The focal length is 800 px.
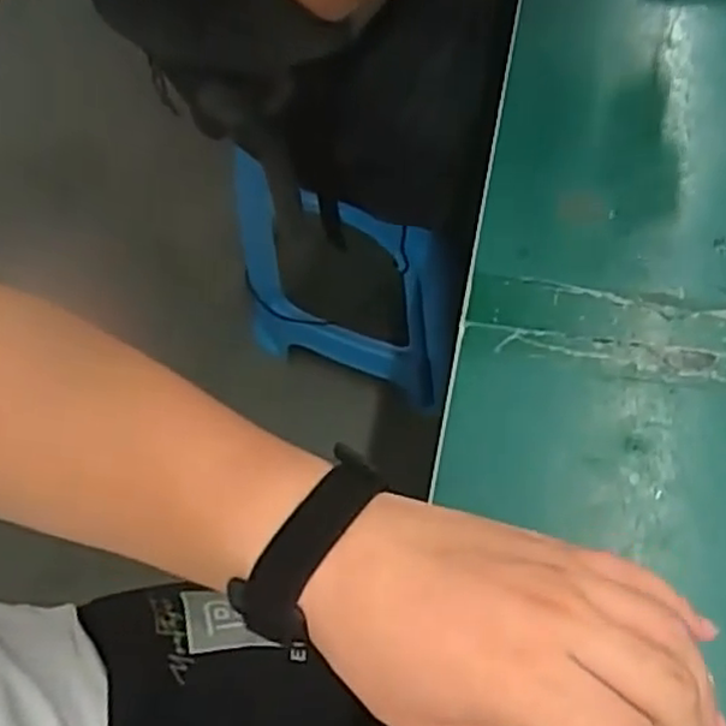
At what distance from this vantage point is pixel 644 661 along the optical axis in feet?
0.872

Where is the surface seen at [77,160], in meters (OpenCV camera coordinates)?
(-0.515, -0.376, 1.663)

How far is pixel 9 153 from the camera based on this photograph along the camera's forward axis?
1.632m

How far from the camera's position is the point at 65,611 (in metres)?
0.543

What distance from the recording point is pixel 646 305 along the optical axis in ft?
1.480

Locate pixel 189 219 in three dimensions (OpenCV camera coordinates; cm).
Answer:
(-32.7, -28.2, 171.0)

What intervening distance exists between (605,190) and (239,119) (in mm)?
414

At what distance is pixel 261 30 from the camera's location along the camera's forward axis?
620 millimetres

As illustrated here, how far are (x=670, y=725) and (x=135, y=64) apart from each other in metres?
1.649

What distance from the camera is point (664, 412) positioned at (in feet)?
1.364

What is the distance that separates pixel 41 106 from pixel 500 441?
145.5 cm

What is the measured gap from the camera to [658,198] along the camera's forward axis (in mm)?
486

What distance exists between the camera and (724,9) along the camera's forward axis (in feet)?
1.870

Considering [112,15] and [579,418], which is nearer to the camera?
[579,418]

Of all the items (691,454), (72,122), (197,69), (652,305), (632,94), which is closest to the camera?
(691,454)

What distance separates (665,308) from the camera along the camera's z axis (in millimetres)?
448

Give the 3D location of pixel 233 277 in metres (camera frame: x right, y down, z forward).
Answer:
(-0.246, -0.172, 1.730)

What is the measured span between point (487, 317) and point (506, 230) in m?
0.066

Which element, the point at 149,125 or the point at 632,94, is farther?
the point at 149,125

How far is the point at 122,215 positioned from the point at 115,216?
0.036 ft

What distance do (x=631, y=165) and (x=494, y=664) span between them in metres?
0.360

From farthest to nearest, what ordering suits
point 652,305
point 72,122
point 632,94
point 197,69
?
point 72,122 > point 197,69 > point 632,94 > point 652,305
